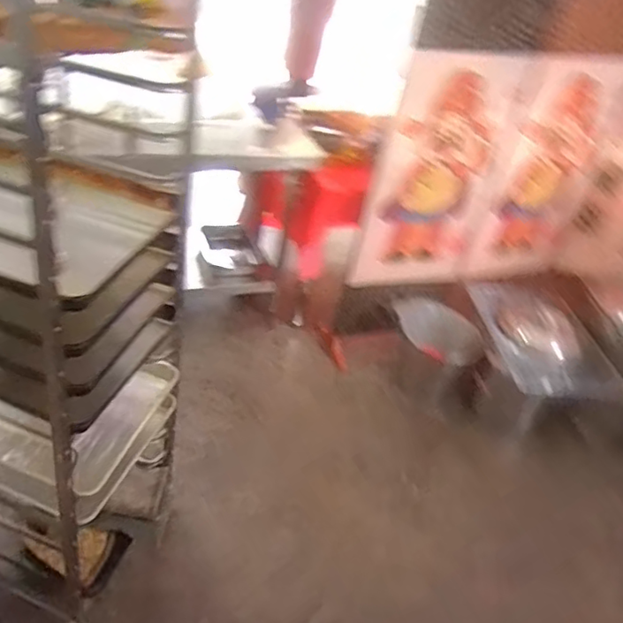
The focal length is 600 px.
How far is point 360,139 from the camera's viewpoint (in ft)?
7.603

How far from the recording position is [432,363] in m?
2.480

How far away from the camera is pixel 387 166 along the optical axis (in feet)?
7.069

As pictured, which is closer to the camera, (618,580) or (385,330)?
(618,580)

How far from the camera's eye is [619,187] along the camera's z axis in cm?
246.2

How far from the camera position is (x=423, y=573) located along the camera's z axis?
2.008 meters

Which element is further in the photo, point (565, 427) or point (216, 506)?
point (565, 427)

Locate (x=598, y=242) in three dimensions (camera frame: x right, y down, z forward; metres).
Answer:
(1.199, -0.302, 2.644)

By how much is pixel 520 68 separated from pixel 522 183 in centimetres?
46.6

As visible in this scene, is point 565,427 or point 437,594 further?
point 565,427

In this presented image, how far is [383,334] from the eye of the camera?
100.95 inches

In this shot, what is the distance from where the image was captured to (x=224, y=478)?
1957mm

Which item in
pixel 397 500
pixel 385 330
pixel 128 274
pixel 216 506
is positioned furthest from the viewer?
pixel 385 330

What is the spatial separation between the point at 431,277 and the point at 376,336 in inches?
13.00

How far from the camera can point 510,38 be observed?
2.143 meters

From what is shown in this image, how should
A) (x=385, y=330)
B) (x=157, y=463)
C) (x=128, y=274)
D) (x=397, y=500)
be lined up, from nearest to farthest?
(x=128, y=274) → (x=157, y=463) → (x=397, y=500) → (x=385, y=330)

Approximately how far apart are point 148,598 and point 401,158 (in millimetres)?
1578

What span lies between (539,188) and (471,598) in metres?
1.529

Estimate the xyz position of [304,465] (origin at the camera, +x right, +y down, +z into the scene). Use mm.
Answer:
(-32, 531, 2184)

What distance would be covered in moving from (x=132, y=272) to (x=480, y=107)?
1.684 m

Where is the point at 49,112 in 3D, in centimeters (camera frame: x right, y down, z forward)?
(-51.0, -38.7, 109.8)

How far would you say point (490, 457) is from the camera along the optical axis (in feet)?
7.507

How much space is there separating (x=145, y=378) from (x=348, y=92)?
4.519 feet
